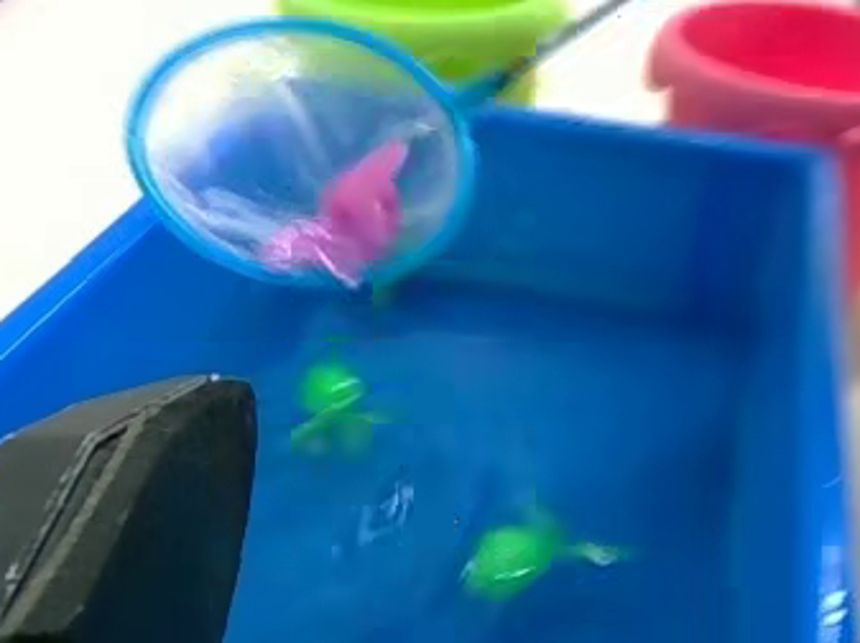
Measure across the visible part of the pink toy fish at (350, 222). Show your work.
Real size ≈ 2.2 cm
Edges: (322, 191), (383, 257)
Size in the image = √((383 − 322)² + (257 − 191)²) = 90 px
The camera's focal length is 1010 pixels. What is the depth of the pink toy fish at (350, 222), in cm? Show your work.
Distance from the camera = focal length × real size ÷ size in the image = 1010 × 2.2 ÷ 90 = 24.7 cm
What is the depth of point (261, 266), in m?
0.24
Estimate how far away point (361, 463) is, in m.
0.28
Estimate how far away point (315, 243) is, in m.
0.24
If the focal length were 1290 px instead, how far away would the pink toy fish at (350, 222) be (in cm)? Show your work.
Distance from the camera = focal length × real size ÷ size in the image = 1290 × 2.2 ÷ 90 = 31.5 cm
